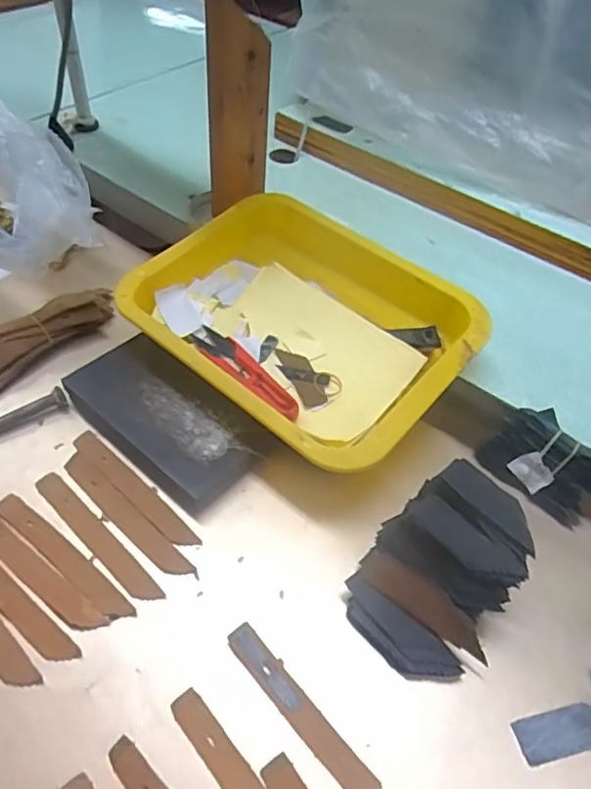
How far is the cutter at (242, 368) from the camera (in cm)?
45.8
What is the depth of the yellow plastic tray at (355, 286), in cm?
47.7
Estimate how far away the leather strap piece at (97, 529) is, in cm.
39.8
